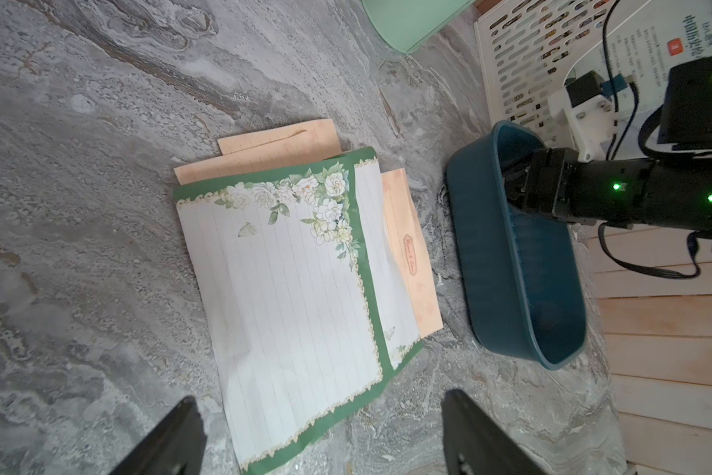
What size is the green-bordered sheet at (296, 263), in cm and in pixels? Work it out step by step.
Real span: about 16.6 cm
Opposite edges: (274, 170), (334, 423)
Span in the image = sqrt((334 - 274)^2 + (423 - 170)^2) = 260 px
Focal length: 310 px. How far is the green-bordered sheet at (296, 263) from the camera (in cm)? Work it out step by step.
Depth = focal length * real span / span in the image = 310 * 16.6 / 260 = 19.8 cm
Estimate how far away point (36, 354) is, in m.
0.141
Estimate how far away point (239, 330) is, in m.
0.184
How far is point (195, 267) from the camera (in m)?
0.182
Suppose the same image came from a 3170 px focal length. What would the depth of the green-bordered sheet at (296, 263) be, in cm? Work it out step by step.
Depth = focal length * real span / span in the image = 3170 * 16.6 / 260 = 202.4 cm
